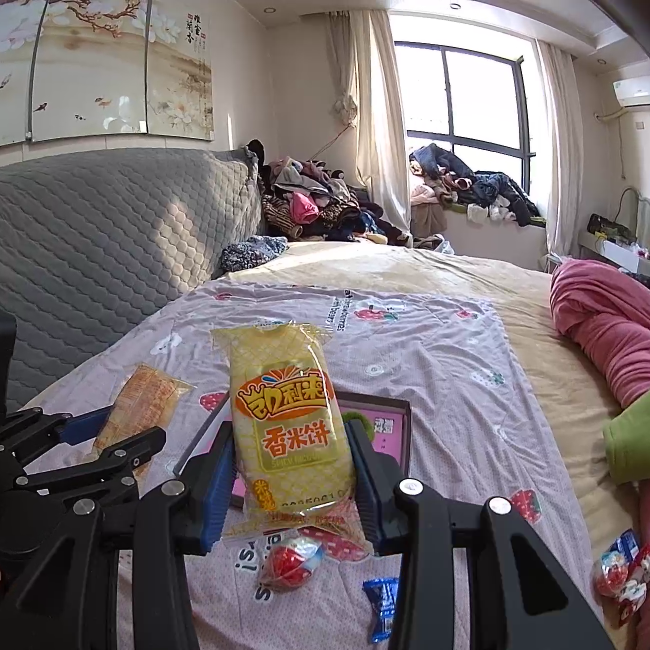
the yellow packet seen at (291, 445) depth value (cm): 9.7
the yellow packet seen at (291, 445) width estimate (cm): 3.7
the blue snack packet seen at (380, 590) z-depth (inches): 9.2
